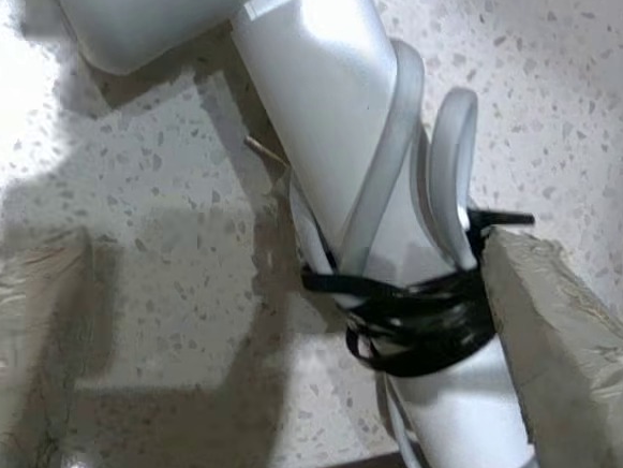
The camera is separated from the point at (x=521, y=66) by 239 mm.
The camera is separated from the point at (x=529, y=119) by 245 mm.
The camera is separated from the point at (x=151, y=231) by 205 mm.
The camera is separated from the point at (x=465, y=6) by 228 mm.
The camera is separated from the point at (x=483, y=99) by 237 mm.
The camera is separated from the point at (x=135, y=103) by 196 mm.
